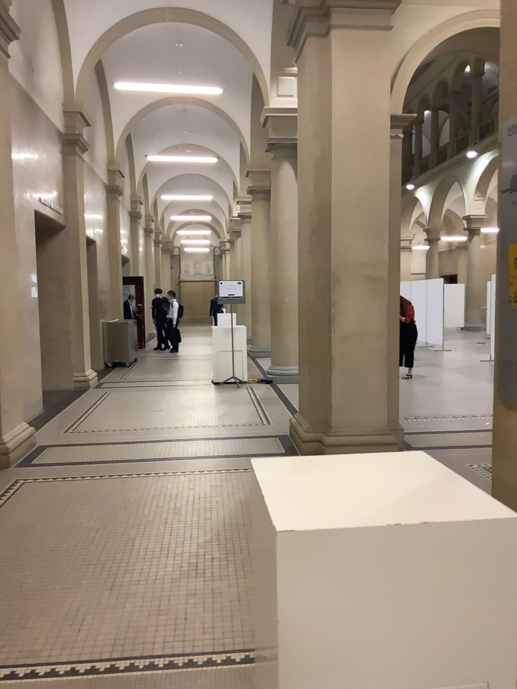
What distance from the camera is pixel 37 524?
3812 mm

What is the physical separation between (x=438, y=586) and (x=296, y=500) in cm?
39

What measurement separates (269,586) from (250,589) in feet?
0.43

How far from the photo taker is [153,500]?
4.22 metres

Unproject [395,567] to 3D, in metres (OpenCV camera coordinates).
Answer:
(0.33, 0.55, 1.35)

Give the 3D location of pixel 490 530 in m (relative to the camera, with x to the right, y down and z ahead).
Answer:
(0.56, 0.46, 1.37)

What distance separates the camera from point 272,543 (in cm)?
151

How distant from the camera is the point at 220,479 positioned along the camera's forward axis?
4.70 metres

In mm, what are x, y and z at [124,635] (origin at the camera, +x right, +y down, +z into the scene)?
(-602, 1346, 2578)

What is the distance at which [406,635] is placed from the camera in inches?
53.9

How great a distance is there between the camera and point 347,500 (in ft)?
4.87

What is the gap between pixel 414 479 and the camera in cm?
165

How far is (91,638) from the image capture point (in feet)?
8.40

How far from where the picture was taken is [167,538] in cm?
357
